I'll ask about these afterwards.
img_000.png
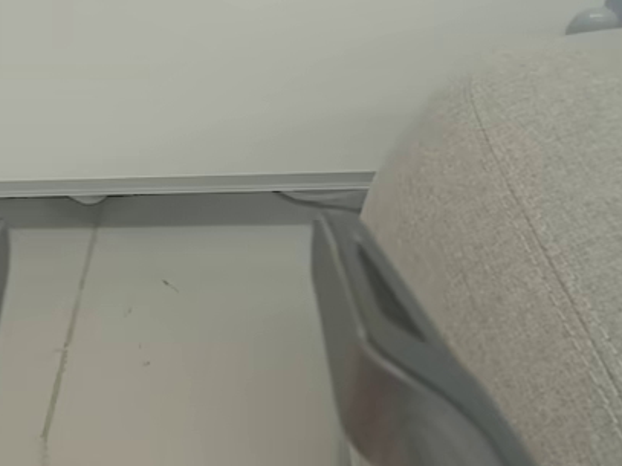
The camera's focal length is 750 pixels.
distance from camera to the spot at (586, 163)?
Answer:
0.315 m
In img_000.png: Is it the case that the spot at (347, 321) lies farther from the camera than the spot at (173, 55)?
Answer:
no
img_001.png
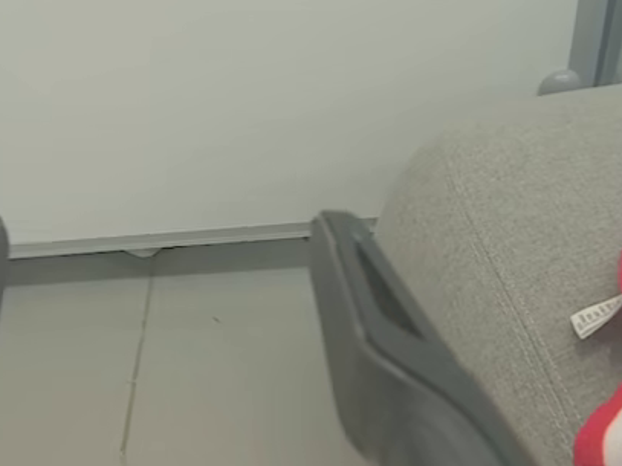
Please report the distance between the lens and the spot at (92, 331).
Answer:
0.868 m
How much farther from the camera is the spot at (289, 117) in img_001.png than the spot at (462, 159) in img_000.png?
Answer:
0.464 m
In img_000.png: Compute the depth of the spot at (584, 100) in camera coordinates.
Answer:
0.348 m
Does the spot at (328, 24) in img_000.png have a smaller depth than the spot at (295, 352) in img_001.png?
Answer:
yes
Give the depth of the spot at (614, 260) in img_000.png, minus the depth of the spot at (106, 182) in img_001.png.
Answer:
-0.564 m
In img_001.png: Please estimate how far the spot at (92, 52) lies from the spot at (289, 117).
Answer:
0.224 m
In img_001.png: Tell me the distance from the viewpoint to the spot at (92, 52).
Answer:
0.745 m
